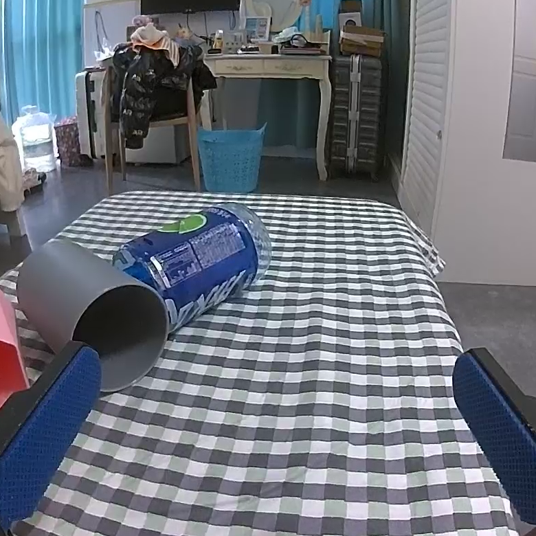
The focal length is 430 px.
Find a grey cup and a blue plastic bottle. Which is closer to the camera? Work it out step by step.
Grey cup: pixel (71, 291), depth ~ 21.7 cm
Blue plastic bottle: pixel (196, 260), depth ~ 28.2 cm
Depths: 21.7 < 28.2
Closer: grey cup
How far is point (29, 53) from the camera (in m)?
2.919
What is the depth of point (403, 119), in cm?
216.1
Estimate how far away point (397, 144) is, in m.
2.231
